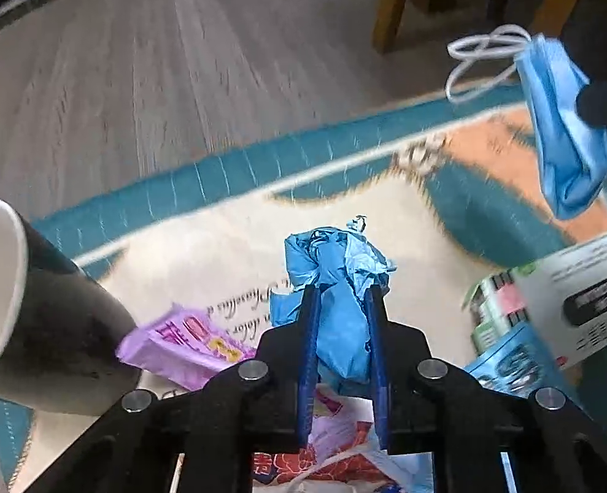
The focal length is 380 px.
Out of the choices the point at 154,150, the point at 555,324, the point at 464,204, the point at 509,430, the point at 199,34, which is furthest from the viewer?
the point at 199,34

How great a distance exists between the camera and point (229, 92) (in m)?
0.632

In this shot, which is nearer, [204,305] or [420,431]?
[420,431]

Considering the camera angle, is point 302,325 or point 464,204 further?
point 464,204

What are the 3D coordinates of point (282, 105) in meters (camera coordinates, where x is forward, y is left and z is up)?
(0.612, 0.039, 0.238)

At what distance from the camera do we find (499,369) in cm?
16.7

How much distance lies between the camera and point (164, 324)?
7.15 inches

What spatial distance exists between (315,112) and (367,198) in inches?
15.97

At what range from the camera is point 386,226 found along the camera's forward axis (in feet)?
0.771

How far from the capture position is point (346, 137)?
263 mm

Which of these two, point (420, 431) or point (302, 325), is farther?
point (302, 325)

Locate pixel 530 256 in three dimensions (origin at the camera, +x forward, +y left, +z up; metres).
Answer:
(0.220, -0.150, -0.010)

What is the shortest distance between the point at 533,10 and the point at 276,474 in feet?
3.932

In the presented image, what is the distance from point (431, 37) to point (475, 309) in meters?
0.722

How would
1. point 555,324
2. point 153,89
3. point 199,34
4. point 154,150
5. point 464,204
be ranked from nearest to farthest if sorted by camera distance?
point 555,324 < point 464,204 < point 154,150 < point 153,89 < point 199,34

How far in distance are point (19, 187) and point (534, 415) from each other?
30.83 inches

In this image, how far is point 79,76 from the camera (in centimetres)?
70.0

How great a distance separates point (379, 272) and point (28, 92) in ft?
3.241

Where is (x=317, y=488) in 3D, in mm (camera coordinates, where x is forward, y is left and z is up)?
(138, -3, -104)

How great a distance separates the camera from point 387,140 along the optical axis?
0.262 m

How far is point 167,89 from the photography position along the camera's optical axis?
2.130 feet

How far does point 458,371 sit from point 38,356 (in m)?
0.140

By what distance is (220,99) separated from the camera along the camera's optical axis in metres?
0.626
